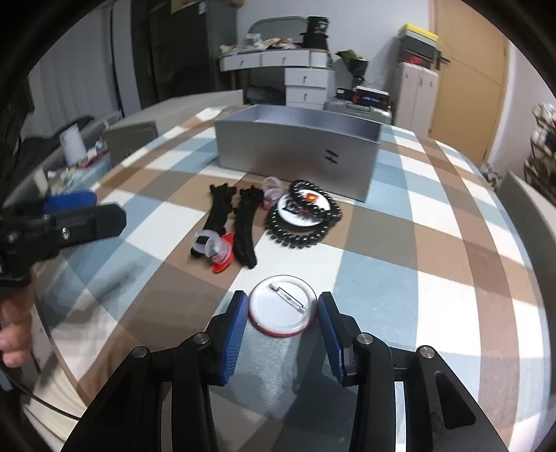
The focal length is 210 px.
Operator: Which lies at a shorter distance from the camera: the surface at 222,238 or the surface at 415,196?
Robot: surface at 222,238
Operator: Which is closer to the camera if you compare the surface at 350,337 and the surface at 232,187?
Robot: surface at 350,337
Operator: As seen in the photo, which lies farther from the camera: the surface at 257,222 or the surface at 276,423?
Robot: surface at 257,222
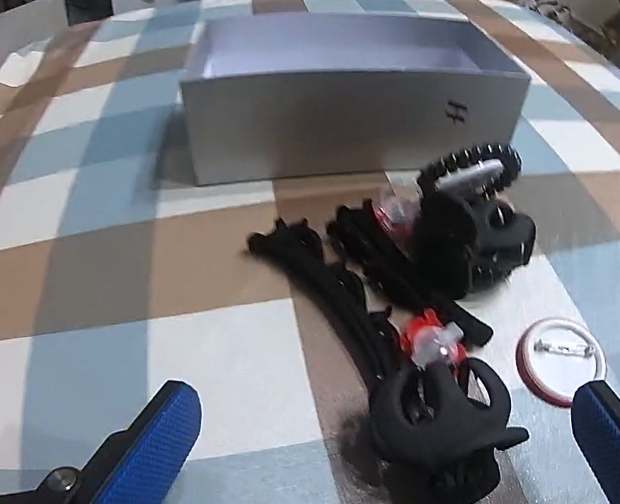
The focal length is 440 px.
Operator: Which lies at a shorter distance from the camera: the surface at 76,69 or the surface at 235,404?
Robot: surface at 235,404
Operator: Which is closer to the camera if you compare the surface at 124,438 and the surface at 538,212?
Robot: surface at 124,438
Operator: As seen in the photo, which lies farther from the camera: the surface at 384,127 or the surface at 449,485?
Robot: surface at 384,127
